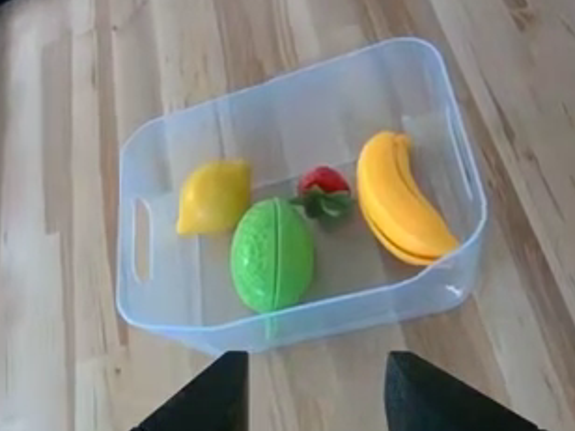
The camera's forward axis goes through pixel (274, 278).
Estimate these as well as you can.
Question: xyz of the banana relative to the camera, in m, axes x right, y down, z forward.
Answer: [0.075, -0.025, 0.329]

